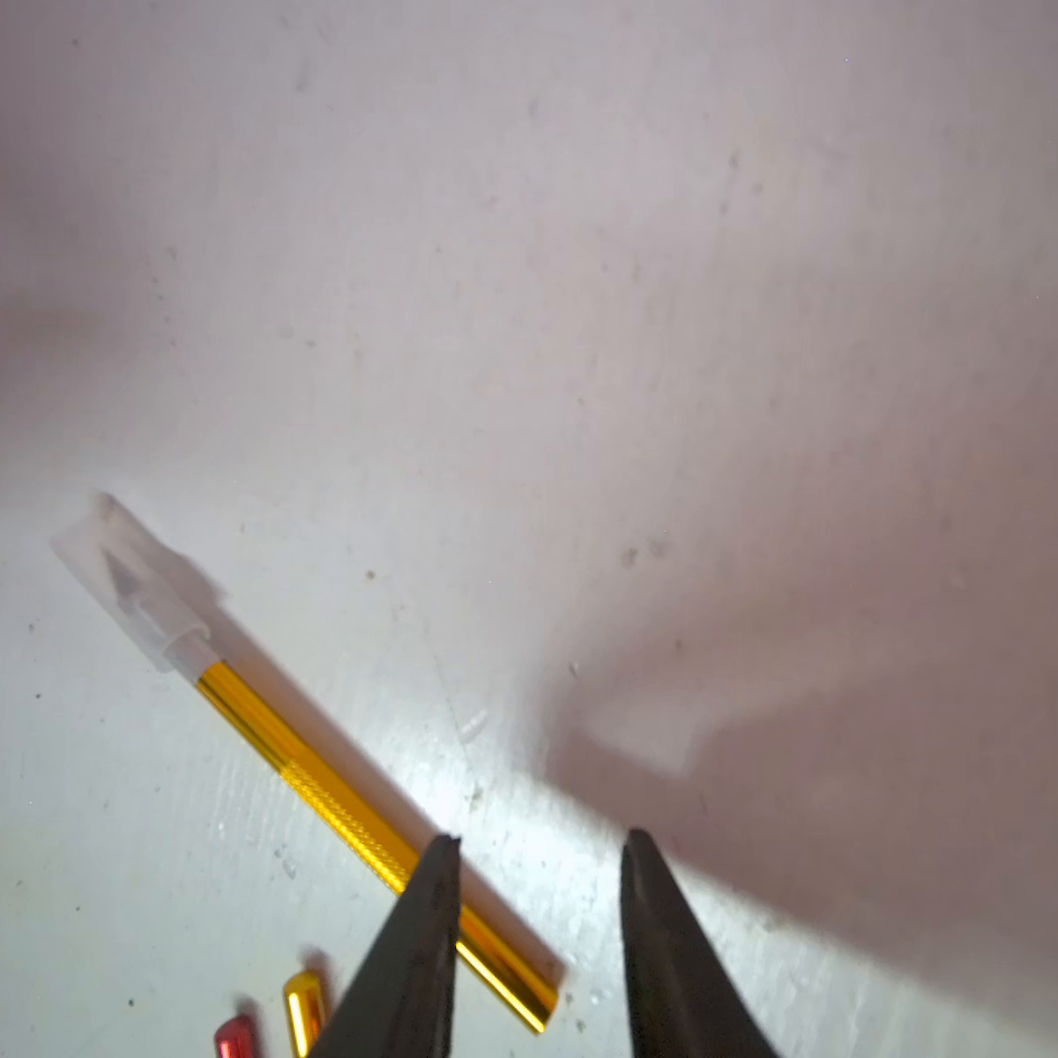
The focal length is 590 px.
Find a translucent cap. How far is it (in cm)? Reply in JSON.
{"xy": [105, 545], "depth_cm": 14.7}
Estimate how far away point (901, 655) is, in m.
0.094
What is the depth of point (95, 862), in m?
0.156
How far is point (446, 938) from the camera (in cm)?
7.1
